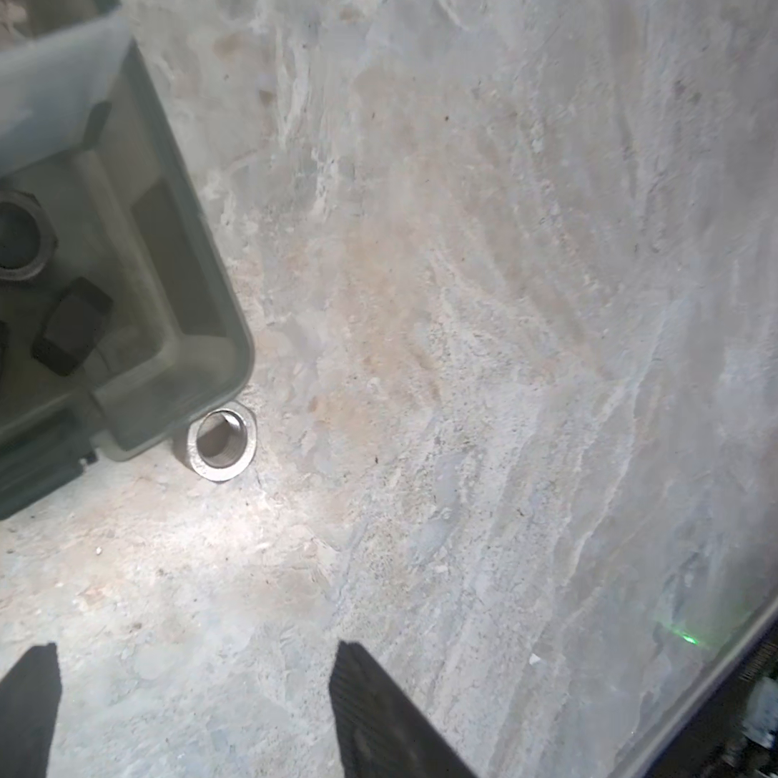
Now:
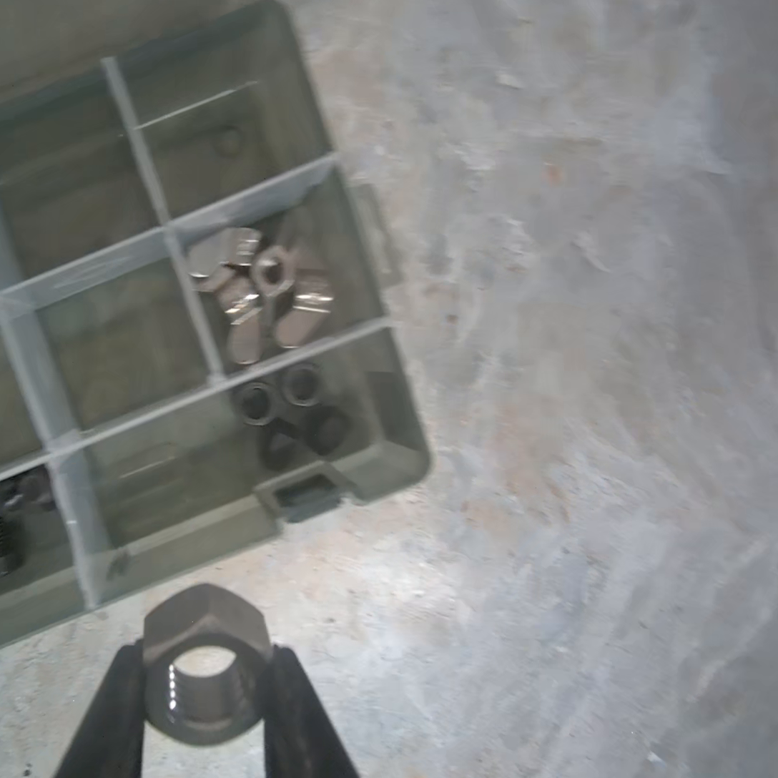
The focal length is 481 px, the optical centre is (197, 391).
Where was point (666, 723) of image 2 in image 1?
[544, 616]
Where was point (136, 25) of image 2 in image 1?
out of view
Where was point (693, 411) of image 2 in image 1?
[560, 233]
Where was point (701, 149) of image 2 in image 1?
out of view
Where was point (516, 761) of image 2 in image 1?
hidden
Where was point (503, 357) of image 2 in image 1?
[345, 166]
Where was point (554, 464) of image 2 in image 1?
[419, 323]
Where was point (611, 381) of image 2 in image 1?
[476, 197]
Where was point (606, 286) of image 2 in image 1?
[465, 53]
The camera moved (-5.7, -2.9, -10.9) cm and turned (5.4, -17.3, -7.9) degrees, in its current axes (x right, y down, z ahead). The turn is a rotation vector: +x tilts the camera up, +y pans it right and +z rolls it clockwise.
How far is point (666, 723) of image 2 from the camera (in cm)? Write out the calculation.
Same point in image 1: (544, 616)
Lens distortion: small, but non-square pixels can throw off triangulation
Depth ≈ 26.6 cm
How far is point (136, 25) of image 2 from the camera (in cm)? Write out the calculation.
Same point in image 1: out of view, so can't triangulate
Depth ≈ 23.6 cm
